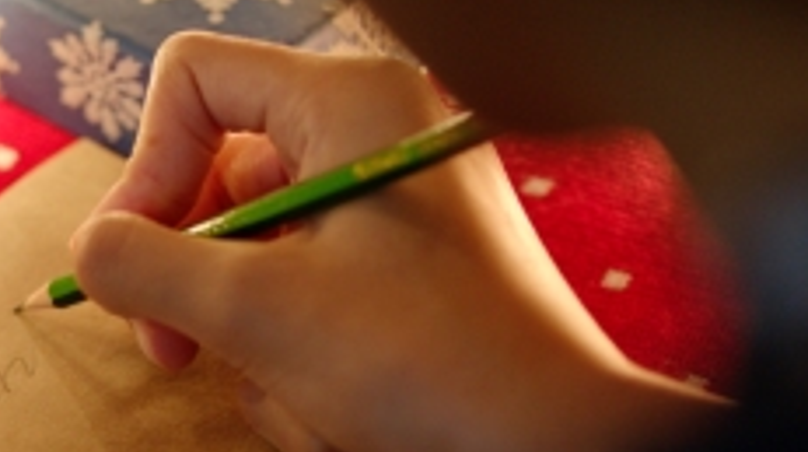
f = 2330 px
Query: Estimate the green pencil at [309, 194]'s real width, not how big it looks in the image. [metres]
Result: roughly 0.007 m
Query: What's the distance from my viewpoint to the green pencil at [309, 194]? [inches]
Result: roughly 19.6 in
